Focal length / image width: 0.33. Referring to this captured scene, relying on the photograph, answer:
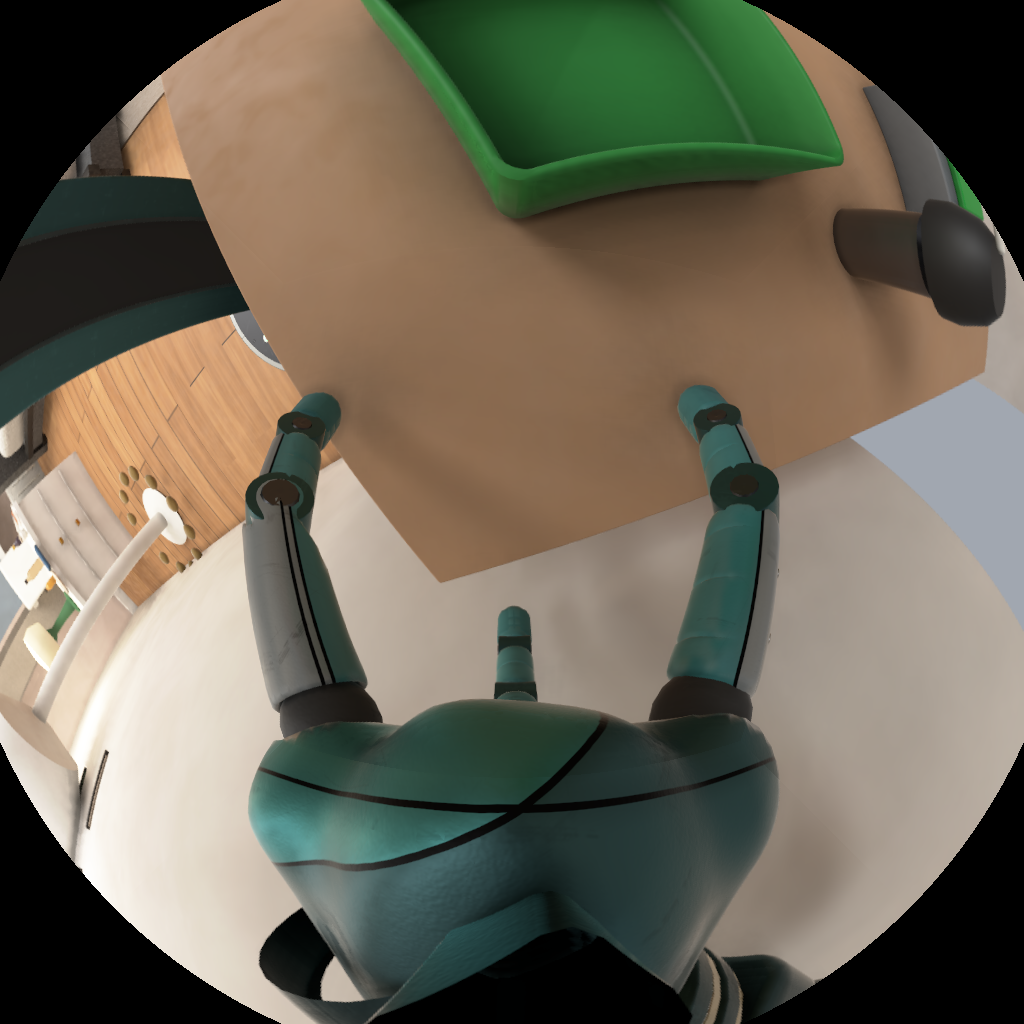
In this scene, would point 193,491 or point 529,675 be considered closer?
point 529,675

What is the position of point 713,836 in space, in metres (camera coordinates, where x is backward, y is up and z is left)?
(-0.021, -0.038, -0.024)

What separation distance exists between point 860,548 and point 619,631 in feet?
0.654

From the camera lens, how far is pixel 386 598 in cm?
34.3

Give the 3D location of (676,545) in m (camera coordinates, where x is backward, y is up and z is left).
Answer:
(-0.243, -0.026, -0.129)

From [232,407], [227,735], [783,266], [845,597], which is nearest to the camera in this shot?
[783,266]

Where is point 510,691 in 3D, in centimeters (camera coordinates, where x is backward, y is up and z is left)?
(-12.9, -7.5, 0.1)

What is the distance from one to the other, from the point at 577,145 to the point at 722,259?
0.072 m

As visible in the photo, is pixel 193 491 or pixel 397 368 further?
pixel 193 491

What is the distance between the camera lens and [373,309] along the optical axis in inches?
4.20

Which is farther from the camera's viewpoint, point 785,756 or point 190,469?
point 190,469

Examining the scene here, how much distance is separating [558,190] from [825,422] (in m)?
0.184

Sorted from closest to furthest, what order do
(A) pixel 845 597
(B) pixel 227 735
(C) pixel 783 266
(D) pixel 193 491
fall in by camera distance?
(C) pixel 783 266, (A) pixel 845 597, (B) pixel 227 735, (D) pixel 193 491

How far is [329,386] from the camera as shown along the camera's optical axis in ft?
0.408

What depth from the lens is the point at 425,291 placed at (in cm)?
10.4

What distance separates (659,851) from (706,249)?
0.165 meters

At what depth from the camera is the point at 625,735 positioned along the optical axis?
0.027m

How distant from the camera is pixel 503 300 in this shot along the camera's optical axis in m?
0.108

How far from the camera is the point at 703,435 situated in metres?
0.093

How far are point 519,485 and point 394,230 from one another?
0.403 ft

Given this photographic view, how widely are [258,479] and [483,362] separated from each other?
0.297 ft

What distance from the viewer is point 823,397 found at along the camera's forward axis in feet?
0.398

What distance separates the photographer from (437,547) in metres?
0.180
